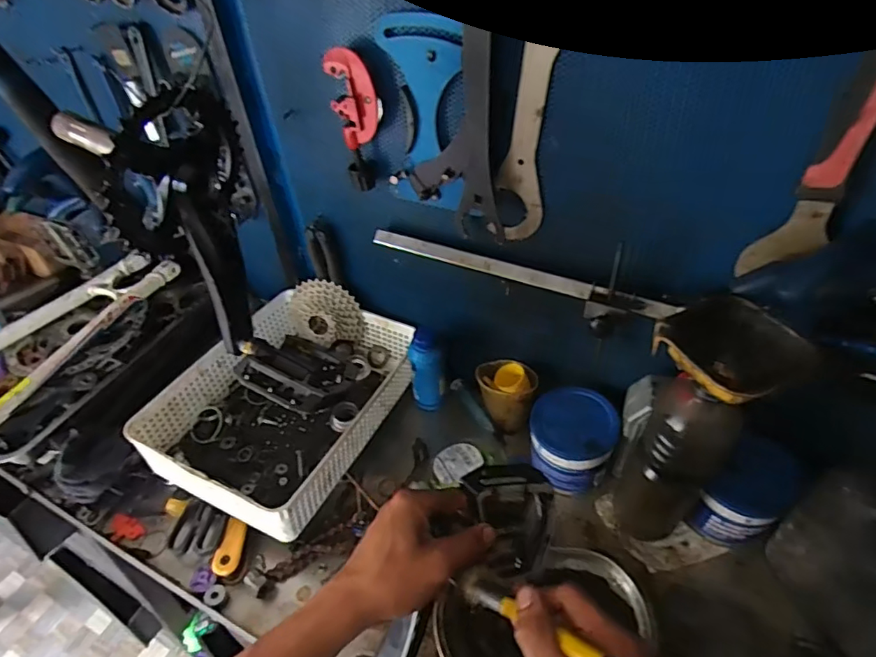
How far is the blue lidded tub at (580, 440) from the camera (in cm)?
67.5
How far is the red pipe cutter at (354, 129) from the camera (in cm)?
58.9
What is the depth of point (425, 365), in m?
0.735
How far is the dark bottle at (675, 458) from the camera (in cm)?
56.0
